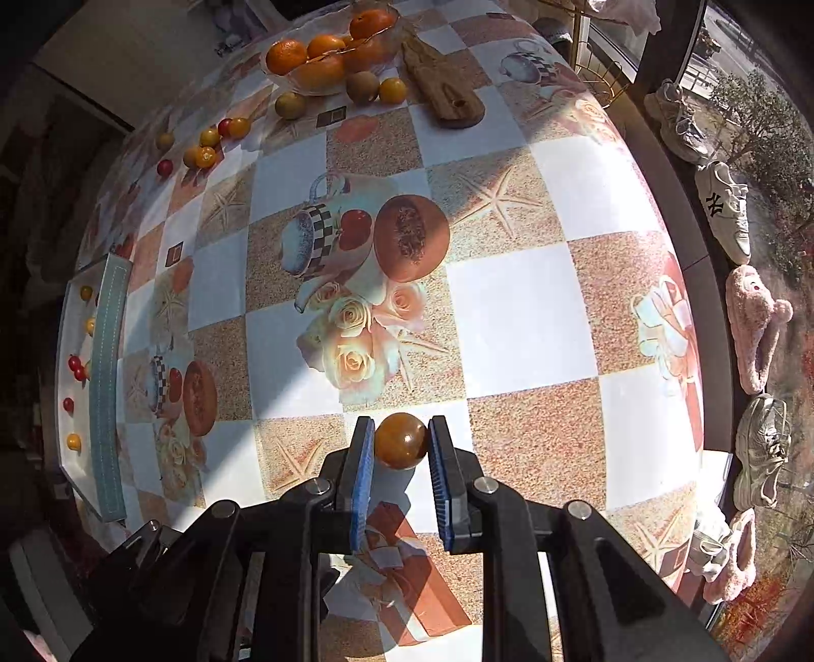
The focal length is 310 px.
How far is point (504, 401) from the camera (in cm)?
13.6
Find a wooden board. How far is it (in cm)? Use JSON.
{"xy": [442, 81], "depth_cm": 16.0}
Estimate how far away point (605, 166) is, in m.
0.127
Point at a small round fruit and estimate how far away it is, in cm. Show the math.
Location: (400, 440)
Opposite edges: (400, 412), (400, 470)
Size in the image = 470 - 412 = 58 px
Actual size ≈ 2.3 cm
Distance from the camera = focal length × actual size / size in the image = 310 × 2.3 / 58 = 12.3 cm
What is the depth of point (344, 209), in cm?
17.3
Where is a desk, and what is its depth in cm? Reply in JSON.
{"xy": [519, 326], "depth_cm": 13.8}
